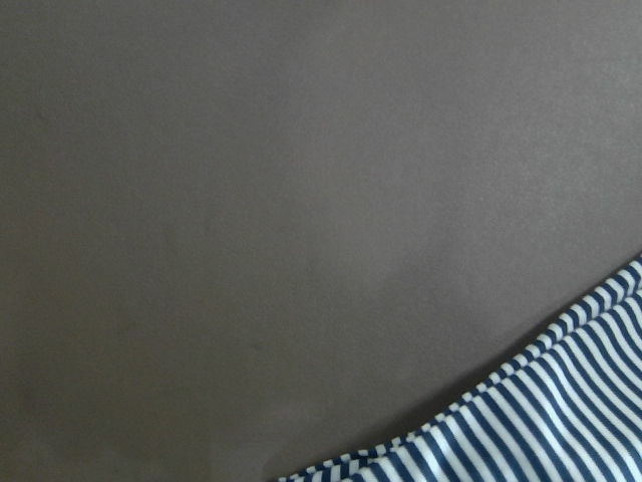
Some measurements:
Looking through the camera, pixel (599, 75) is about 18 centimetres away.
The direct distance between pixel (264, 98) and pixel (68, 397) works out to 12 centimetres.
Pixel (554, 168) sits 18 centimetres from the camera.
Taking depth into account, pixel (33, 125) and pixel (283, 125) are 9 centimetres apart.
Pixel (264, 98) sits 17 centimetres from the camera.
